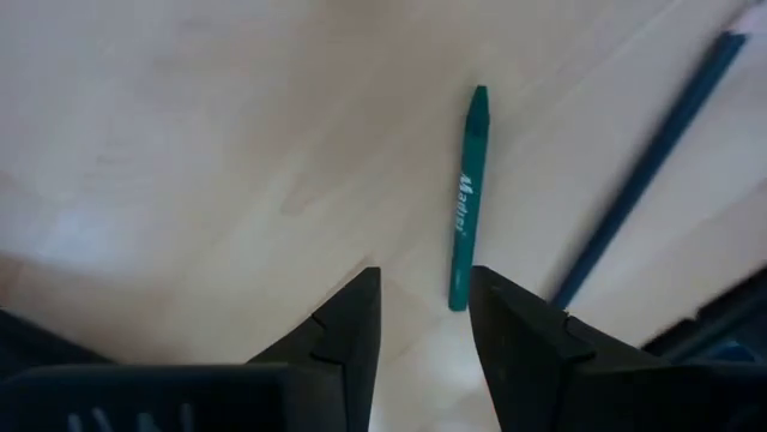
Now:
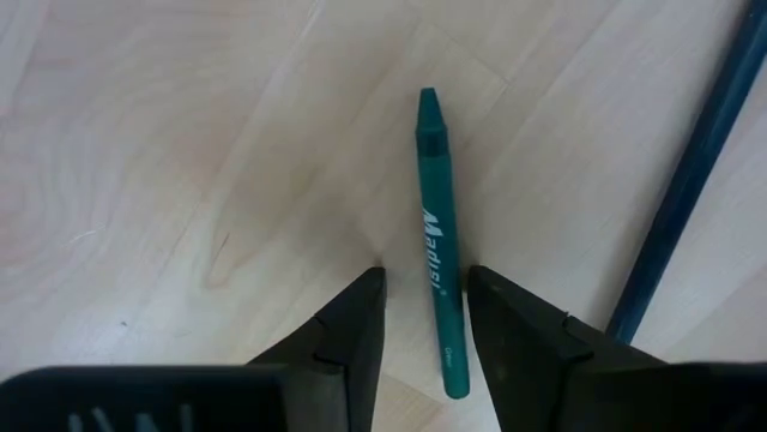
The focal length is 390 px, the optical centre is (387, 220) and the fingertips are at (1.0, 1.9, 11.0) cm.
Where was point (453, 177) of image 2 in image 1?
[487, 151]
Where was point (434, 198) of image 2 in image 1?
[471, 166]
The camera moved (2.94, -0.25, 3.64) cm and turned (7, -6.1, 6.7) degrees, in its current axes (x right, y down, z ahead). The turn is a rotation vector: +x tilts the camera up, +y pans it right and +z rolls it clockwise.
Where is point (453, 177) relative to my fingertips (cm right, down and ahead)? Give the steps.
Match in image 1: (487, 151)
Lens distortion: small
With the camera's turn undone = (487, 151) rotated by (-7, 6.1, -6.7) degrees = (524, 184)
Shift in x = 524 - 453 = 71 px
Pixels from centre = 524 - 387 = 137 px
Depth = (focal length * move right - pixels from centre * move ahead) / shift = (390 * 2.94 - 137 * 3.64) / 71 = (1146.6 - 498.68) / 71 = 647.92 / 71 = 9.1 cm
Right of the camera = (x - centre x) * depth / focal length = (453 - 387) * 9.1 / 390 = 1.5 cm
Down from the camera = (y - centre y) * depth / focal length = (177 - 220) * 9.1 / 390 = -1.0 cm
Offset = (right, down, depth) - fingertips = (1.5, -1.0, 9.1) - (1.0, 1.9, 11.0) = (0.5, -2.9, -1.9) cm
Would the fingertips close on that exact spot? no
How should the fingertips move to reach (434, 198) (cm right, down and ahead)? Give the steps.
Match in image 1: (471, 166)
Lens distortion: small
With the camera's turn undone = (471, 166) rotated by (-7, 6.1, -6.7) degrees = (510, 201)
Shift in x = 510 - 434 = 76 px
Pixels from centre = 510 - 387 = 123 px
Depth = (focal length * move right - pixels from centre * move ahead) / shift = (390 * 2.94 - 123 * 3.64) / 76 = (1146.6 - 447.72) / 76 = 698.88 / 76 = 9.2 cm
Right of the camera = (x - centre x) * depth / focal length = (434 - 387) * 9.2 / 390 = 1.1 cm
Down from the camera = (y - centre y) * depth / focal length = (198 - 220) * 9.2 / 390 = -0.5 cm
Offset = (right, down, depth) - fingertips = (1.1, -0.5, 9.2) - (1.0, 1.9, 11.0) = (0.1, -2.4, -1.8) cm
Would the fingertips close on that exact spot? no
